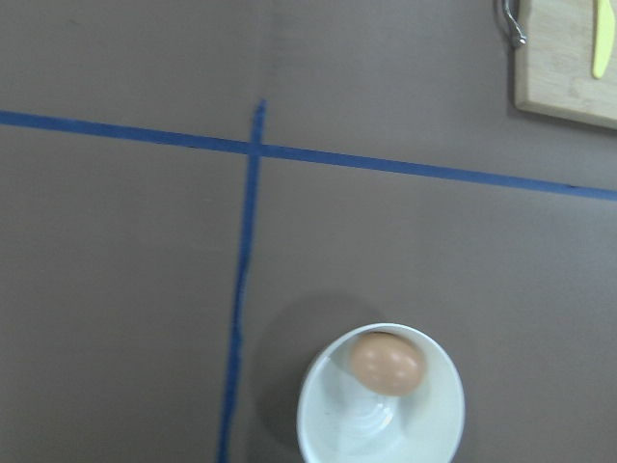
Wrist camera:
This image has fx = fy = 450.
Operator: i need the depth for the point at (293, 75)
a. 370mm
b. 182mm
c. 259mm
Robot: a. 370mm
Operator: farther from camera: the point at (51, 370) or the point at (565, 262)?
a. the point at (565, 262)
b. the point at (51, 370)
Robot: a. the point at (565, 262)
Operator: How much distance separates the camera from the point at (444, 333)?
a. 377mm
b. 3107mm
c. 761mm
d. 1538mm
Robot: a. 377mm
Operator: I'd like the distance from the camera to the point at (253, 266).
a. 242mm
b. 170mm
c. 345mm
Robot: c. 345mm
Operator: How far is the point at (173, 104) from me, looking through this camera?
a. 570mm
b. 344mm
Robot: b. 344mm
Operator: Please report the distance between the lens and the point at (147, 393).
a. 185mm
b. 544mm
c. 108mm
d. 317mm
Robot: d. 317mm
